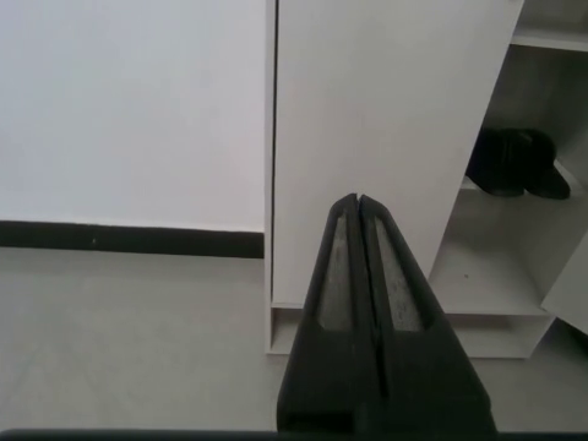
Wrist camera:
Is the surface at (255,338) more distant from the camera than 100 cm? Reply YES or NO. NO.
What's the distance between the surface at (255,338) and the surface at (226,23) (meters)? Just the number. 0.53
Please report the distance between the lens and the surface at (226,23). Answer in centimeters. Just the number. 62
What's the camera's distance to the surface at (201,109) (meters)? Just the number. 0.70
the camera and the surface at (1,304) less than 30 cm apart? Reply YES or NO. NO.
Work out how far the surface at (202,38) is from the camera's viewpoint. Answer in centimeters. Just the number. 64
